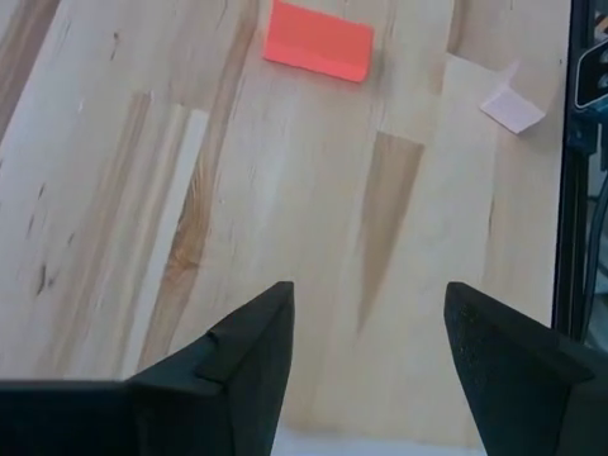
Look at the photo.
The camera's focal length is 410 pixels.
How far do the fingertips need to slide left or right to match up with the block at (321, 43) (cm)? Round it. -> About 2 cm to the left, I think.
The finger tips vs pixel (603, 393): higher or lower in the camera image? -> In the camera image, the finger tips appear higher than pixel (603, 393).
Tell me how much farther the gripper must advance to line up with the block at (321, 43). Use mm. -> The block at (321, 43): 159 mm.
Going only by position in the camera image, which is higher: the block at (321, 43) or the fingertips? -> The block at (321, 43) is higher in the camera image.
